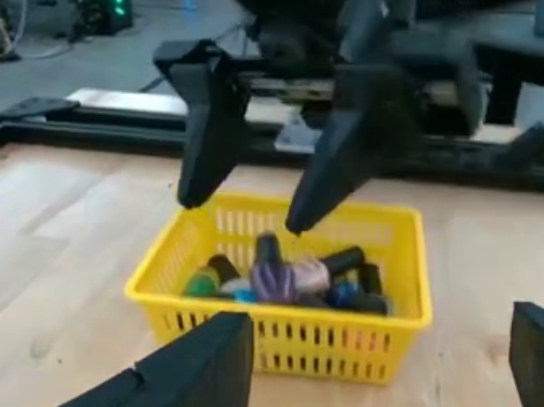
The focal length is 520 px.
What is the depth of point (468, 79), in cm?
22.8
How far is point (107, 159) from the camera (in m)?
0.505
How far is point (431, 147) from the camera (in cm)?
50.9
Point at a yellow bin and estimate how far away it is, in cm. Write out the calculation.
Pixel: (315, 343)
Opposite edges: (138, 268), (430, 299)
Apparent size = √((430 - 138)² + (299 - 268)²) = 294 px
Physical size ≈ 15.2 cm
Distance = focal length × physical size / apparent size = 520 × 15.2 / 294 = 26.9 cm
